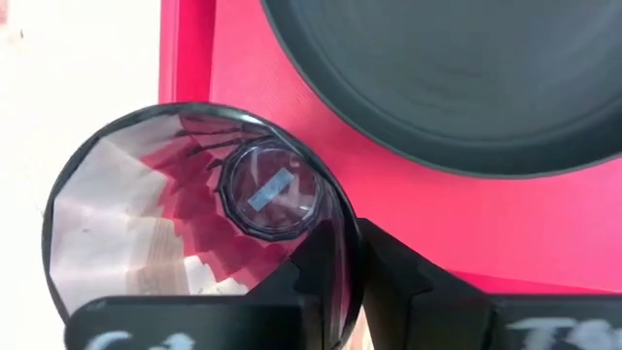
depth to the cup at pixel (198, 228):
13.5 centimeters.
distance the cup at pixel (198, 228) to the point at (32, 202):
16.5 centimeters.
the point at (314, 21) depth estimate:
16.5 centimeters.
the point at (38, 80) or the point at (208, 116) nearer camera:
The point at (208, 116).
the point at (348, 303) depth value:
8.9 centimeters.
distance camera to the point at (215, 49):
18.1 centimeters.
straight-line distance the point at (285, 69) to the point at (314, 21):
3.0 centimeters.
